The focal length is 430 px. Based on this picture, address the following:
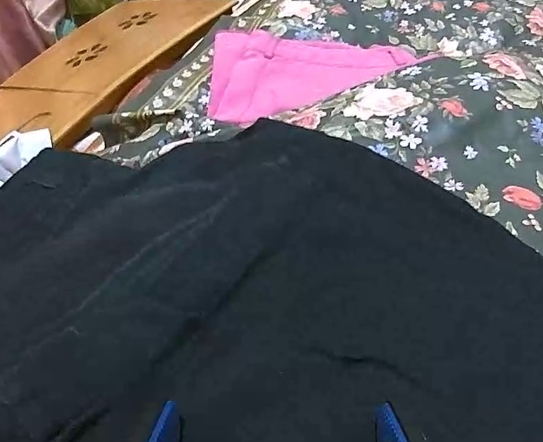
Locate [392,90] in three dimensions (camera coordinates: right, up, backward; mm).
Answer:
(96, 109, -334)

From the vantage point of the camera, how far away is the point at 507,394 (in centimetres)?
12.5

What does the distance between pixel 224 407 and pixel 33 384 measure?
0.247ft

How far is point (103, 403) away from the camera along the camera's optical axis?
0.129m

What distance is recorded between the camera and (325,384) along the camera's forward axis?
128 mm

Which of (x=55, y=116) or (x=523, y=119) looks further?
(x=55, y=116)

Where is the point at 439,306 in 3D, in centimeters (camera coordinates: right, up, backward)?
(6.4, -3.1, -15.4)

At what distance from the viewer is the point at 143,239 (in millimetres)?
194

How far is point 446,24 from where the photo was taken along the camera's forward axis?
53.0 cm

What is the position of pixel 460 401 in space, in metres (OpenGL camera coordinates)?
(0.063, -0.057, -0.124)

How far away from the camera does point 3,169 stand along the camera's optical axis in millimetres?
465

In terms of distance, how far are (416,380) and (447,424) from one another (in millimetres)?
18

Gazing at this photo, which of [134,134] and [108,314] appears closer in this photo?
[108,314]

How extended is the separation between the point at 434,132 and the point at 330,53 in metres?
0.254

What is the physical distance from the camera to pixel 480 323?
148mm

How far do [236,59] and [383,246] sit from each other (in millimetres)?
380

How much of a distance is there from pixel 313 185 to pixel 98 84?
51.1 centimetres

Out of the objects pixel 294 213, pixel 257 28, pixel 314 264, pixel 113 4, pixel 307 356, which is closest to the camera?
pixel 307 356

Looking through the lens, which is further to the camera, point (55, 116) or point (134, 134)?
point (55, 116)

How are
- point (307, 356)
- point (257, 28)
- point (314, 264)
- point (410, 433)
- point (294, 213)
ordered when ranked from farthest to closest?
point (257, 28)
point (294, 213)
point (314, 264)
point (307, 356)
point (410, 433)

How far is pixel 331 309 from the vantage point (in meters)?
0.152

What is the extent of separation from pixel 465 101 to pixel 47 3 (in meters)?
1.775

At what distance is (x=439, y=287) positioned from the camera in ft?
0.531
